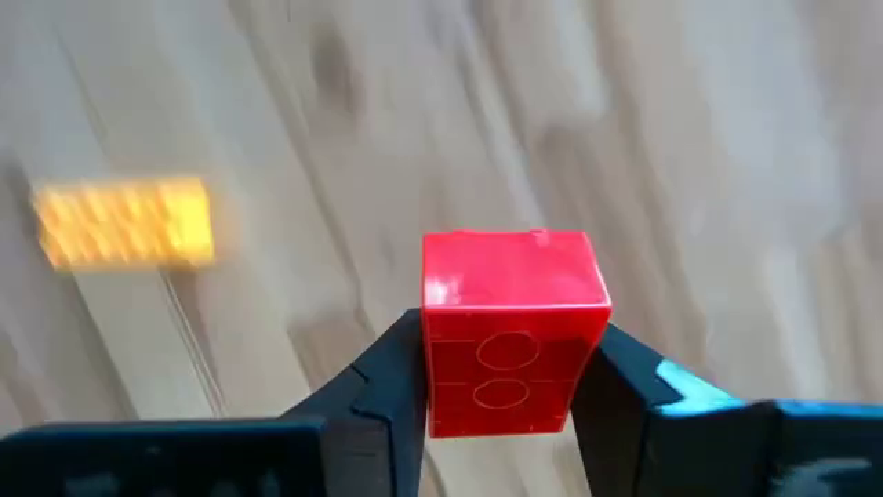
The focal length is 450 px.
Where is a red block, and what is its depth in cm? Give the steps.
Pixel: (516, 298)
Edges: (424, 335), (602, 332)
Size in pixels = √((602 − 424)² + (335 − 332)²) = 178 px
True size ≈ 3.1 cm
Depth = focal length × true size ÷ size in pixels = 450 × 3.1 ÷ 178 = 7.8 cm
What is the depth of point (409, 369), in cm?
7.5
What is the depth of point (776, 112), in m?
0.201
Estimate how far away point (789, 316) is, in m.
0.213
